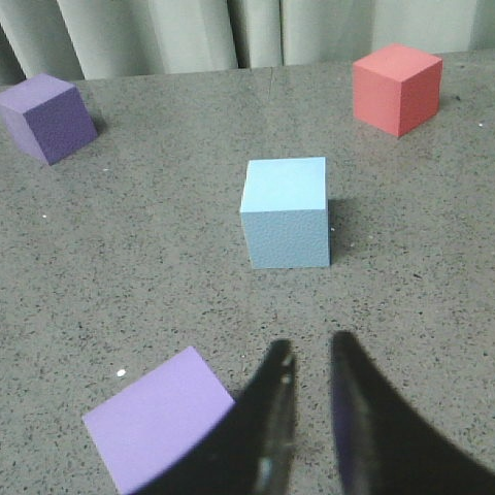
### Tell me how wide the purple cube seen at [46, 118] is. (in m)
around 0.080 m

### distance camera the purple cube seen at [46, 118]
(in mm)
around 489 mm

